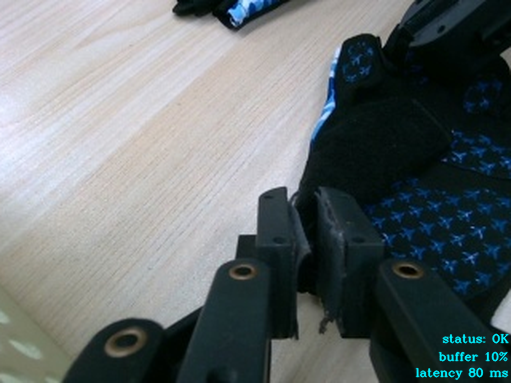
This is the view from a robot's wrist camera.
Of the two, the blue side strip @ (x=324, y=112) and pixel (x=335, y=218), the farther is the blue side strip @ (x=324, y=112).
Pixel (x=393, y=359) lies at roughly 6.1 cm from the camera.
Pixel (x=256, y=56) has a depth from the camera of 17.0 cm.
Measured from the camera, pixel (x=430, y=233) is 9.2 cm away.
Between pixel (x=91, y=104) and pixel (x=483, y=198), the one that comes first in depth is pixel (x=483, y=198).
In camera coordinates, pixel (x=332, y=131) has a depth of 11.4 cm.
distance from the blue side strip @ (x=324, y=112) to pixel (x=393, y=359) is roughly 9.6 cm
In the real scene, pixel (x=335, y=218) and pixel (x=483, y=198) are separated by 4.9 cm, point to point.
